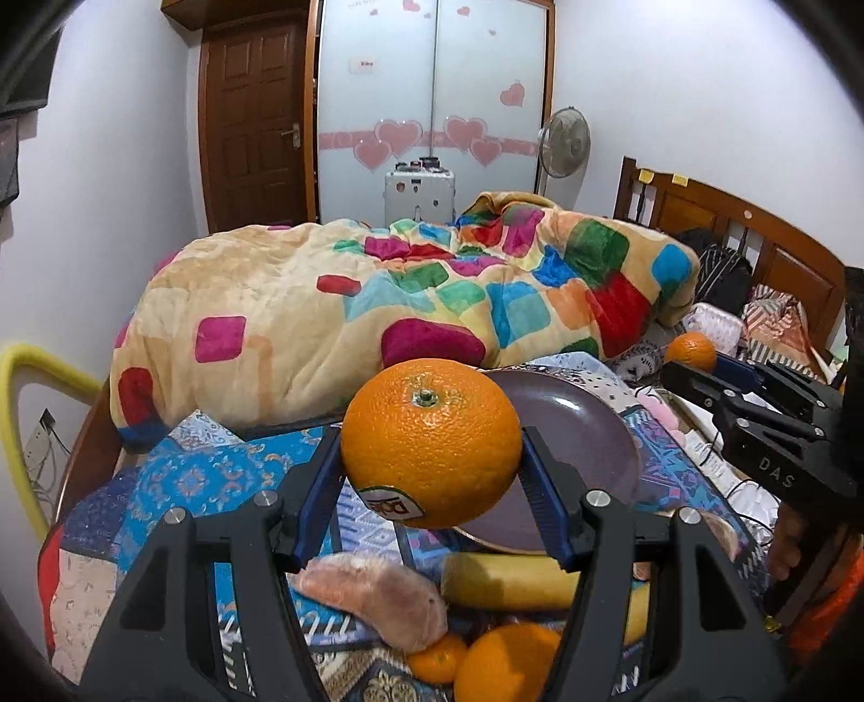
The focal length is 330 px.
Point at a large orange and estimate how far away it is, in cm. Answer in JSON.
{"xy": [430, 432], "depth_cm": 9.0}
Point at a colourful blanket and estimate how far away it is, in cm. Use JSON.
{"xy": [259, 325], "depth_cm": 46.5}
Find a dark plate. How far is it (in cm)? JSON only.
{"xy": [583, 432], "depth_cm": 27.6}
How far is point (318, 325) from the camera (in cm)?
48.6
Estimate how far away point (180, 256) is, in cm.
55.3
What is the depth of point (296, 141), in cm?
194.8
